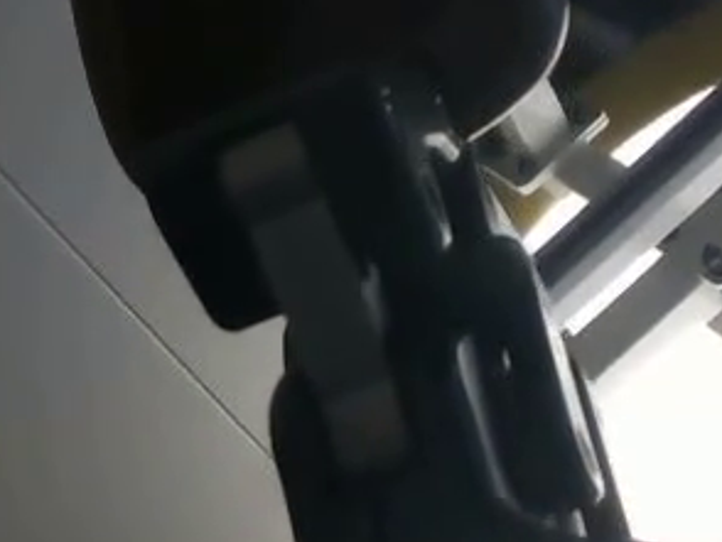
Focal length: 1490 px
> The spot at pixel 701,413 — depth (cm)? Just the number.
191.7
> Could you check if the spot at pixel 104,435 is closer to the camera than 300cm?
yep
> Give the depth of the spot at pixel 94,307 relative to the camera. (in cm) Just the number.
148.7
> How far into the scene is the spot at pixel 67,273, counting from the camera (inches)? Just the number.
57.3
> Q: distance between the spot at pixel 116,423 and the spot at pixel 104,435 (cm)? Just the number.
1.9
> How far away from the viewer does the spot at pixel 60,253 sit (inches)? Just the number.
56.8
